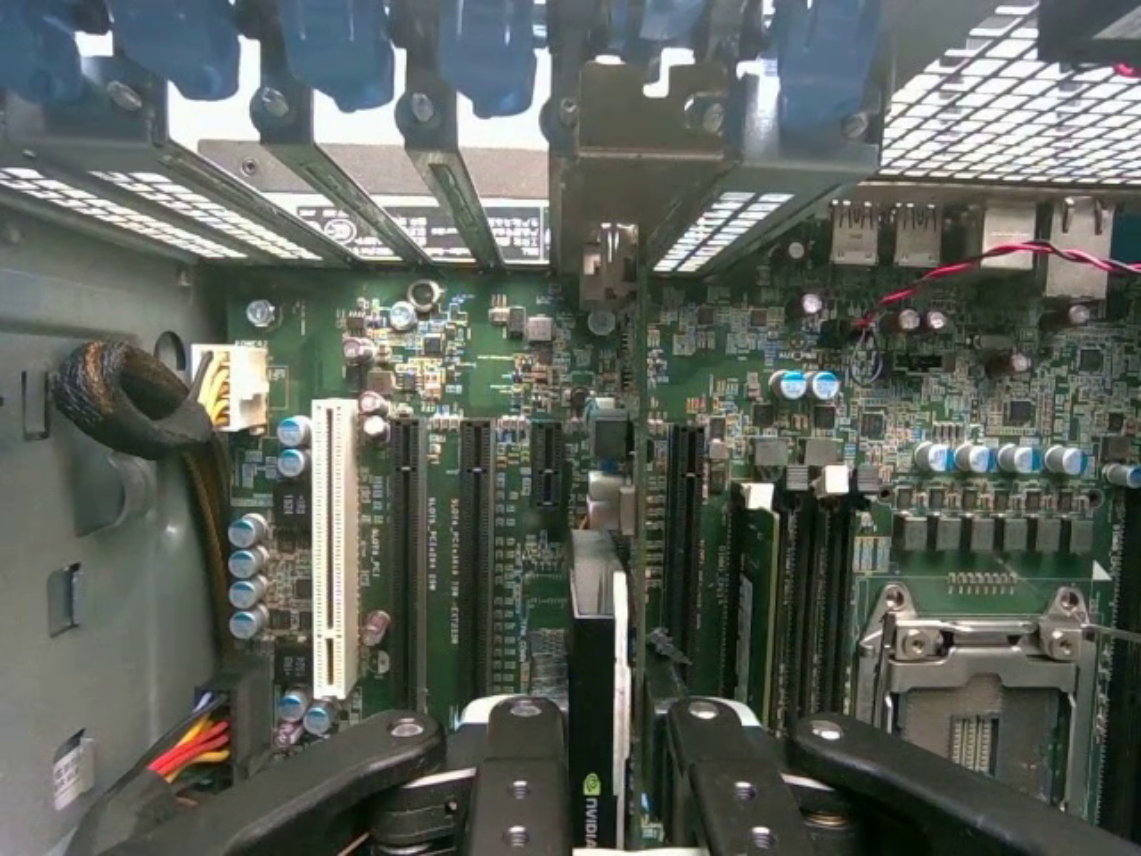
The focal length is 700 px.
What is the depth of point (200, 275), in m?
0.201
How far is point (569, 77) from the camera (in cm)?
9.5
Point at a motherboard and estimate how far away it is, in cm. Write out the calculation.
Location: (861, 518)
Opposite edges: (235, 547), (1124, 514)
Size in the image = √((1124 − 235)² + (547 − 514)²) = 890 px
True size ≈ 27.1 cm
Depth = focal length × true size / size in the image = 700 × 27.1 / 890 = 21.3 cm
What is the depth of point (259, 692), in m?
0.202
